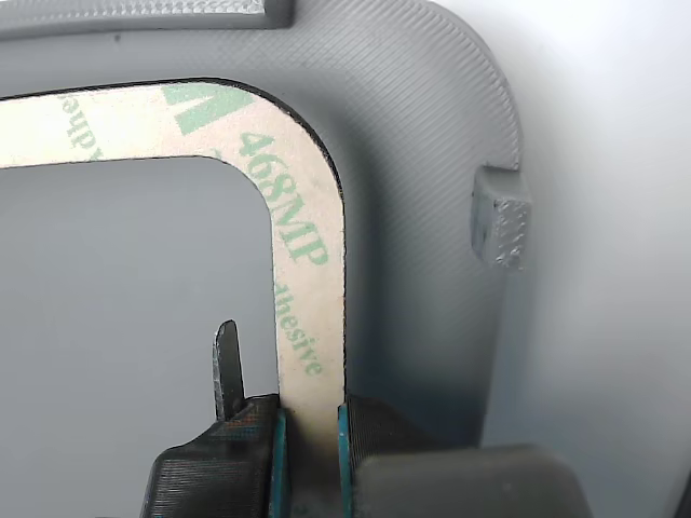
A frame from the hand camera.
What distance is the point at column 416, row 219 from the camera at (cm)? 13.8 centimeters.
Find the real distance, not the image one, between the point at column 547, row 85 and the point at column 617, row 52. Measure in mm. 21 millimeters.
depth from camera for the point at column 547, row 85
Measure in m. 0.174 meters.
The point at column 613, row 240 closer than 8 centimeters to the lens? No.
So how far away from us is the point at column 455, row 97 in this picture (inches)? 5.1 inches.
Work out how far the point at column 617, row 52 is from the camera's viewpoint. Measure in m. 0.168 meters.
